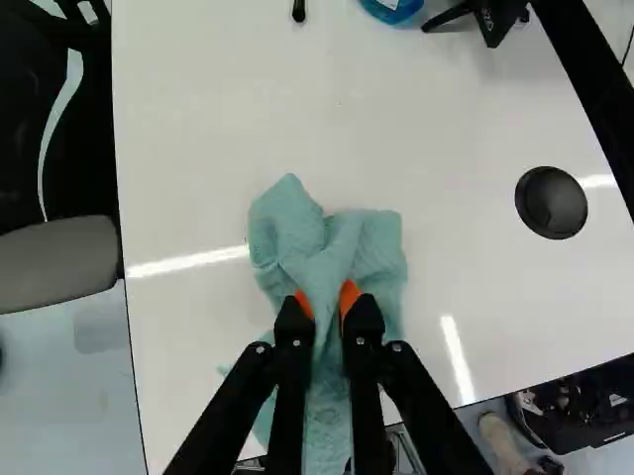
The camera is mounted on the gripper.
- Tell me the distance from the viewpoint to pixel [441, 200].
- 27.7 centimetres
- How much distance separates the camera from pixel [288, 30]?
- 31.6 centimetres
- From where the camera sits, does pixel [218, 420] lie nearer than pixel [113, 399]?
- yes
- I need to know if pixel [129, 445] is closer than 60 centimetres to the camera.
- no
